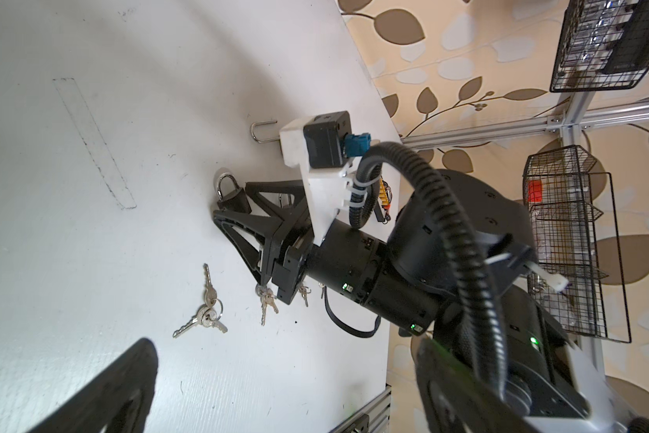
How far do the fingertips need to slide left or right to match up with the padlock at pixel 235,202 in cm? Left: 5.2 cm
The padlock at pixel 235,202: still ahead of the fingertips after they advance 40 cm in the direction they face? (yes/no) No
